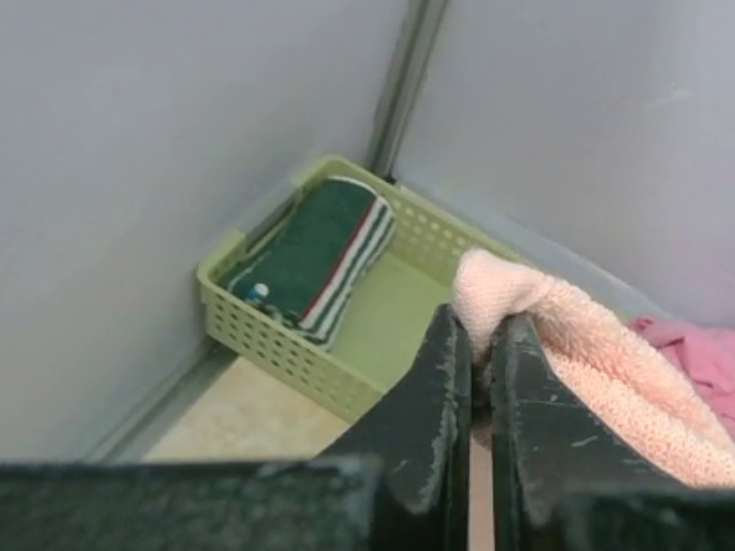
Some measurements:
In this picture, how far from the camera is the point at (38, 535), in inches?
~1.4 in
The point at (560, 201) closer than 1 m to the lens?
yes
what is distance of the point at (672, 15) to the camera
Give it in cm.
~65.8 cm
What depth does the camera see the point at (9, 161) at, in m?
~0.408 m
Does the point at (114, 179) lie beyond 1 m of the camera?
no
